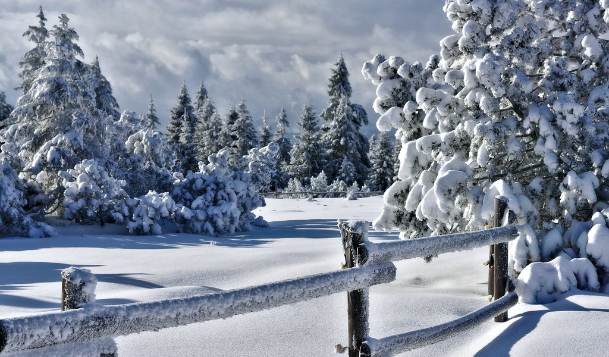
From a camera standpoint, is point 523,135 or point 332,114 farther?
point 332,114

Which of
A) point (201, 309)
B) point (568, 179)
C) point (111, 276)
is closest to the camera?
point (201, 309)

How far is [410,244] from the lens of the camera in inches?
122

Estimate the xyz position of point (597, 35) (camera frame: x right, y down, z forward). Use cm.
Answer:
(441, -215, 692)

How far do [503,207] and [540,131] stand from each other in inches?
61.4

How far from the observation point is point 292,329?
4309 millimetres

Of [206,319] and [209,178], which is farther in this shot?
[209,178]

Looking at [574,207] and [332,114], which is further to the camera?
[332,114]

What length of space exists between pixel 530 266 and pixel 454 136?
1986 millimetres

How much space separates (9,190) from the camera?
11.2 m

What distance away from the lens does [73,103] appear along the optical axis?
16.4 meters

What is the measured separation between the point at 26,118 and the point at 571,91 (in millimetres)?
17680

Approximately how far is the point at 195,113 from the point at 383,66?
50.8 m

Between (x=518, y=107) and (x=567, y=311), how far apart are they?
305 centimetres

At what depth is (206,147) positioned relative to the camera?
4853 centimetres

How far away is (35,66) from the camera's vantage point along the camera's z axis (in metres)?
28.8

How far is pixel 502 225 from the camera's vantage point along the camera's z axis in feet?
15.4

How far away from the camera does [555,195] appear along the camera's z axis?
6016 mm

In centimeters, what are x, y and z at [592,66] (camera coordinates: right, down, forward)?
(421, -163, 673)

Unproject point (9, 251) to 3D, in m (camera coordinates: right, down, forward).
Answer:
(-5.83, 1.44, 9.07)

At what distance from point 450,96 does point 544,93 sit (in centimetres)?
133

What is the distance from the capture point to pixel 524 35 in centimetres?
605

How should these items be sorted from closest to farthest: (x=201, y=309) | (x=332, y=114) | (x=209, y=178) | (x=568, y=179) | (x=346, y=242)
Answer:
1. (x=201, y=309)
2. (x=346, y=242)
3. (x=568, y=179)
4. (x=209, y=178)
5. (x=332, y=114)
